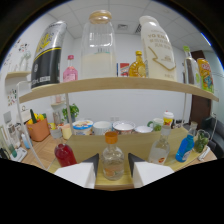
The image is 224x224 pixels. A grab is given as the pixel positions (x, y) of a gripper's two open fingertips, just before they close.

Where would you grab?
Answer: [[97, 153], [126, 152]]

